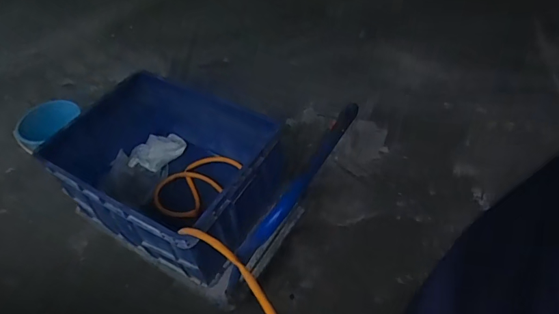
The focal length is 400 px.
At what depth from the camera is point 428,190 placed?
71.30 inches

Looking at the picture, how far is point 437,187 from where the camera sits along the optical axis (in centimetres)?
183.4

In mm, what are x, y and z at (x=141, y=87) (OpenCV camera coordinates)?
(-585, -298, 1715)

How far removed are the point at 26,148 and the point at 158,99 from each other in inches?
31.44

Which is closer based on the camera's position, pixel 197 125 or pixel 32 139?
pixel 197 125

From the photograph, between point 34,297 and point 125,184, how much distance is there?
57.8 cm

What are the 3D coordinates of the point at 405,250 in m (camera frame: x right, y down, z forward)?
(0.501, 0.371, 1.605)

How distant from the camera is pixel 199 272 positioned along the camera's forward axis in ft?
4.287

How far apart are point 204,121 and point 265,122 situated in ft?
1.205

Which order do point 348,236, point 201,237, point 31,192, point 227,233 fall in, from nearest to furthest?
point 201,237 < point 227,233 < point 348,236 < point 31,192

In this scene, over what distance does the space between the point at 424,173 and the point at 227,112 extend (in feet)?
3.113

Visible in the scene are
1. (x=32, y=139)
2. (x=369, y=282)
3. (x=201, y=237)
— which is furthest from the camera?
(x=32, y=139)

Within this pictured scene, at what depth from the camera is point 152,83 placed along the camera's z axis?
5.537 ft

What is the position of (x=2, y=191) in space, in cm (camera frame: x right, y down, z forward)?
(-151.1, 18.8, 220.1)

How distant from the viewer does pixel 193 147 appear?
6.124 feet

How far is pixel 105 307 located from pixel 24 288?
1.576 feet

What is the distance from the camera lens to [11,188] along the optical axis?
7.226 feet

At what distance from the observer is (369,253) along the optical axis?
5.373 ft

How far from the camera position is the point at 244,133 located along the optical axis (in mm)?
1582

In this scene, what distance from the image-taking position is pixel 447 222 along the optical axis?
175.4 cm

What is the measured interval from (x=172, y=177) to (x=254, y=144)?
1.349 feet

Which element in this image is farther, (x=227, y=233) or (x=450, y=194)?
(x=450, y=194)

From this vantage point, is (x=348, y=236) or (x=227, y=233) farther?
(x=348, y=236)
